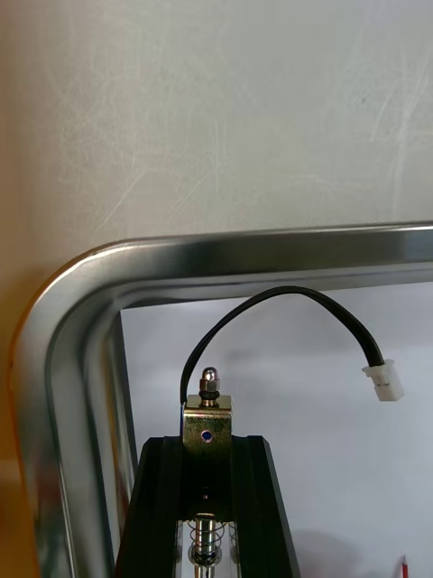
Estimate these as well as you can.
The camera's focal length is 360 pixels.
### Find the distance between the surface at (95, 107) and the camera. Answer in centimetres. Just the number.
11.6

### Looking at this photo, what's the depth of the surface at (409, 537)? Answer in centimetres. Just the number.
15.0

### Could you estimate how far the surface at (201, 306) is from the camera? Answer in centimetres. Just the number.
12.7

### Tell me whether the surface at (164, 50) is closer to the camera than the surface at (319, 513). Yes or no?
yes

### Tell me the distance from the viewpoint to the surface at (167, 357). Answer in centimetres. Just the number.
12.8

